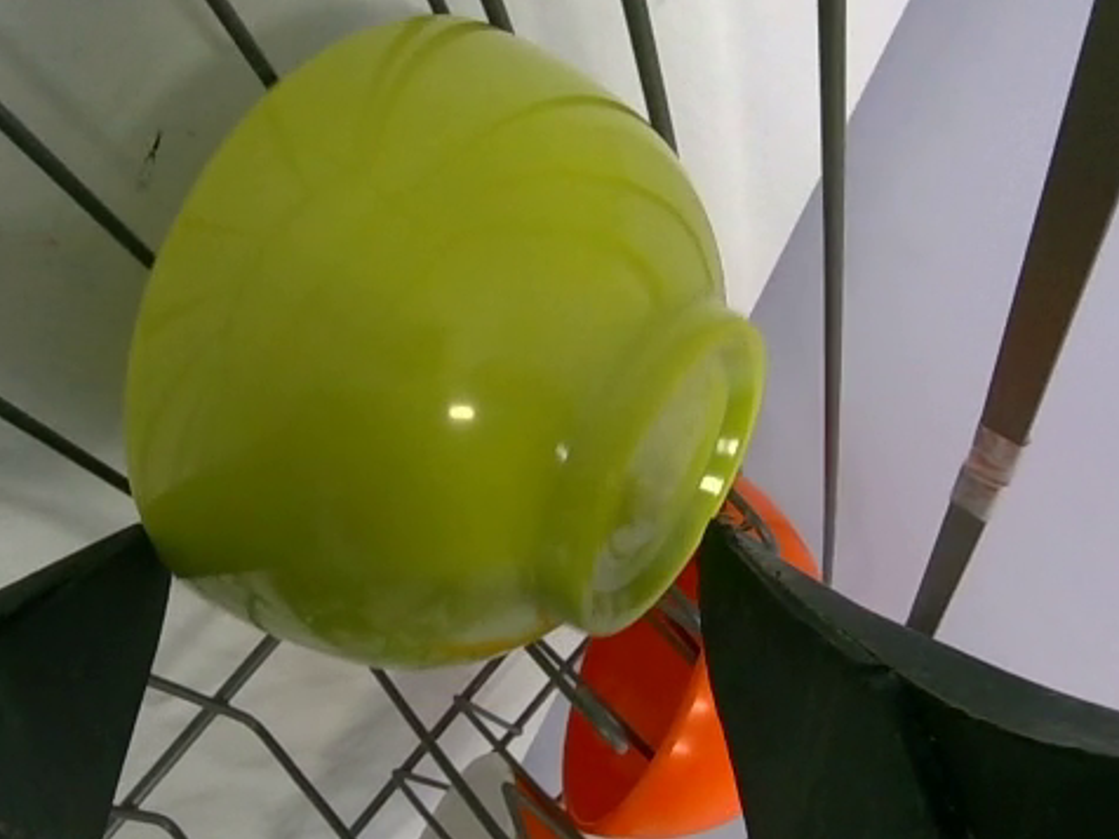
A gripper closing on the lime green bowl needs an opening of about 90 mm.
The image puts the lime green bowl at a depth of 113 mm.
